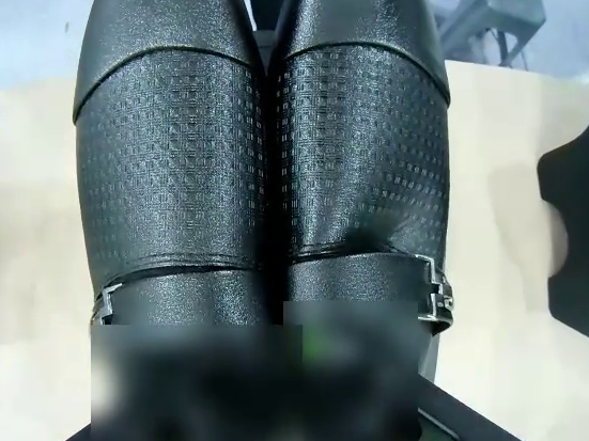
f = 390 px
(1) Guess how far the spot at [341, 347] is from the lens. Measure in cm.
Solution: Roughly 9.7 centimetres.
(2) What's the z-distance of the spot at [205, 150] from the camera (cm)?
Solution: About 10.5 centimetres.
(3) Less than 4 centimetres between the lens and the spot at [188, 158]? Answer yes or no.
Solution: No.
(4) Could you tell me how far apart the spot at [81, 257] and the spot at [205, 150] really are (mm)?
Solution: Around 251 millimetres, point to point.
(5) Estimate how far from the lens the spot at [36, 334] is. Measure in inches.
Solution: Approximately 11.1 inches.
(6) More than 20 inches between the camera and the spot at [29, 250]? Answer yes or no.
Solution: No.
